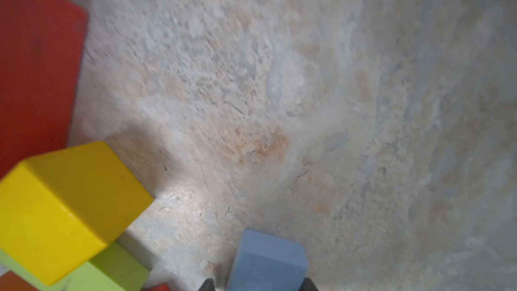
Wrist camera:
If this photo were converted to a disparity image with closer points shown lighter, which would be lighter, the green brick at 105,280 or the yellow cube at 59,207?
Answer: the yellow cube
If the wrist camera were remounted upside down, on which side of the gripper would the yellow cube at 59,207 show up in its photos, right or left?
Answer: right
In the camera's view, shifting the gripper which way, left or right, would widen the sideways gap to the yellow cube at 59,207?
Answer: right
